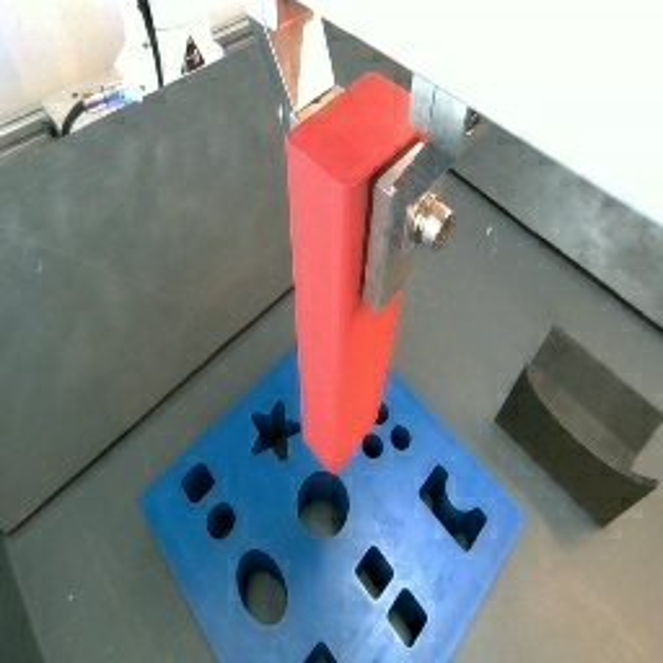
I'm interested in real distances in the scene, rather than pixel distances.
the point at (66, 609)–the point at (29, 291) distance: 20.4 cm
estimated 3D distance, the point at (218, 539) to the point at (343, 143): 26.9 cm
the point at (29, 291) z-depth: 34.7 cm
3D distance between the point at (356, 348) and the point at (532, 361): 36.2 cm
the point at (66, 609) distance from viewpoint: 33.4 cm
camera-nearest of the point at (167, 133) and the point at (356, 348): the point at (356, 348)
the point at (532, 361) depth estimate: 45.3 cm
